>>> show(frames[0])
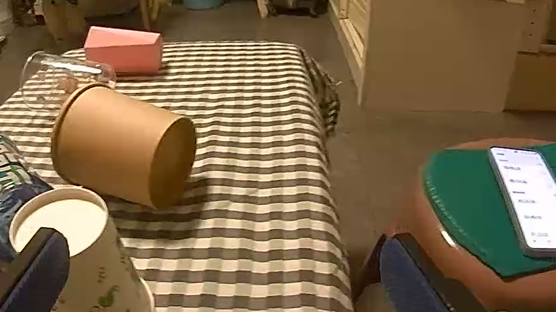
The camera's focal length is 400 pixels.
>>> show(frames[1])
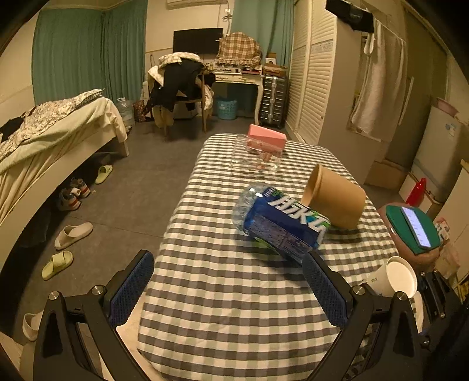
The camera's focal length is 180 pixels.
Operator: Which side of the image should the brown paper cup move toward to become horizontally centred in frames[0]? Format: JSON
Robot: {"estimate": "right"}
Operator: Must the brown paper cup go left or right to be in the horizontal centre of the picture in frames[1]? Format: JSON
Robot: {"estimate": "left"}
